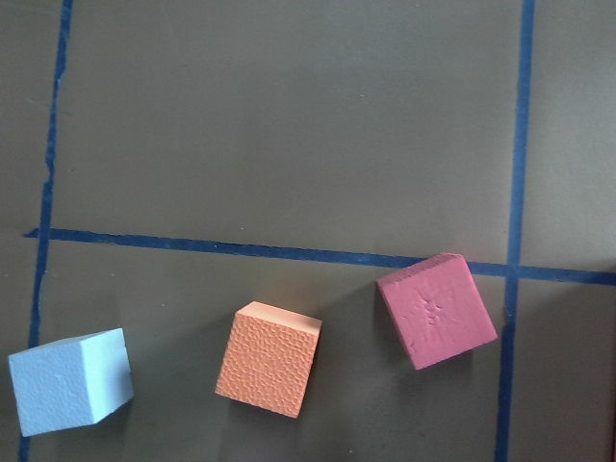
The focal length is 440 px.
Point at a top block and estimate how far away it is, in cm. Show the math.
Location: (441, 320)
Opposite edges: (396, 326), (477, 291)
Span in pixels = sqrt((477 - 396)^2 + (326 - 291)^2) = 88 px
True span ≈ 6.0 cm
Depth = focal length * true span / span in pixels = 440 * 6.0 / 88 = 30.0 cm
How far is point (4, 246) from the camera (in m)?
0.395
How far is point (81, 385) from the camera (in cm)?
32.5
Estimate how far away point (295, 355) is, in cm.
31.0
